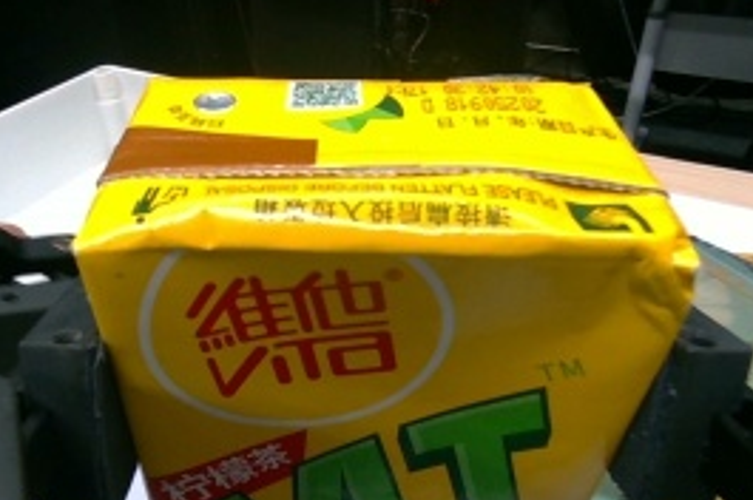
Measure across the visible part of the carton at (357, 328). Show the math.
True span ≈ 6.3 cm
Edges: (100, 328), (680, 328)
Apparent span = 680 - 100 = 580 px
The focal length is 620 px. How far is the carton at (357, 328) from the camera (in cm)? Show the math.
Depth = focal length * true span / apparent span = 620 * 6.3 / 580 = 6.7 cm
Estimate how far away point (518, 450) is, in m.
0.077
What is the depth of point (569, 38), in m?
2.016
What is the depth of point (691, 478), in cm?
7.3
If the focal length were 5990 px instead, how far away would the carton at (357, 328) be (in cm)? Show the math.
Depth = focal length * true span / apparent span = 5990 * 6.3 / 580 = 65.1 cm
